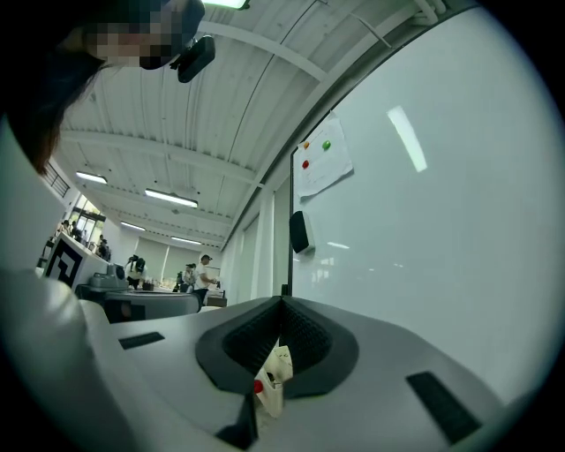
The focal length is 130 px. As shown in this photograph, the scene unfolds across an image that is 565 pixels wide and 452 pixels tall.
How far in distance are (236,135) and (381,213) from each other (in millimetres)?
1975

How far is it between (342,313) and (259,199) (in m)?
2.461

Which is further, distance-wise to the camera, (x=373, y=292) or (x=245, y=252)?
(x=245, y=252)

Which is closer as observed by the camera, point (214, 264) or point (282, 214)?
point (282, 214)

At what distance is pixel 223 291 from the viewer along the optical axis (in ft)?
11.108

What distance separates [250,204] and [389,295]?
2822 millimetres

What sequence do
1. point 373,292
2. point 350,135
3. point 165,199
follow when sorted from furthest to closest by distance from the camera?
point 165,199
point 350,135
point 373,292

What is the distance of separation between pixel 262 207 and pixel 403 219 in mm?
1972

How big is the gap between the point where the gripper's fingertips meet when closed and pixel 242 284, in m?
3.049

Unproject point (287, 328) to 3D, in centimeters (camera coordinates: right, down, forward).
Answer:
(0.3, 7.9, 9.2)

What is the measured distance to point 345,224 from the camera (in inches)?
9.97

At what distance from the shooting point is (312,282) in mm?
292

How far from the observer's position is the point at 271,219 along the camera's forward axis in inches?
76.59

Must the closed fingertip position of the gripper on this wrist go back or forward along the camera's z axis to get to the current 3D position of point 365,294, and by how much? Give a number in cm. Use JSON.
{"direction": "forward", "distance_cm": 7.4}

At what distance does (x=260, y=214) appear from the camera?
79.32 inches

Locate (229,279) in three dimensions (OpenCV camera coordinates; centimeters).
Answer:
(-137.6, 126.2, 312.6)

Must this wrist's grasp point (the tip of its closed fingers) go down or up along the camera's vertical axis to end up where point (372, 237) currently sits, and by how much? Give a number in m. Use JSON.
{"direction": "up", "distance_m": 0.039}

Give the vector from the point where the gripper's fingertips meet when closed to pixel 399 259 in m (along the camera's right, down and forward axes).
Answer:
(0.172, -0.011, 0.045)

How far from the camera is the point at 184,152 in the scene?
158.4cm

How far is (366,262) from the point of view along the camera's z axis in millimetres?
195

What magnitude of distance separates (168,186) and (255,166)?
207.6 cm

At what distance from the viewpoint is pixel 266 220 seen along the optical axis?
1.911 meters

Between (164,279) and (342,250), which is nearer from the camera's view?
(342,250)

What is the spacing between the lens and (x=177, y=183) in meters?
2.244

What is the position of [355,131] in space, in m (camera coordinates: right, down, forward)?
(0.183, -0.251, 0.269)

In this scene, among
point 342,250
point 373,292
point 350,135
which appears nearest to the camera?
point 373,292

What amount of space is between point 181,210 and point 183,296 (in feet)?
11.973
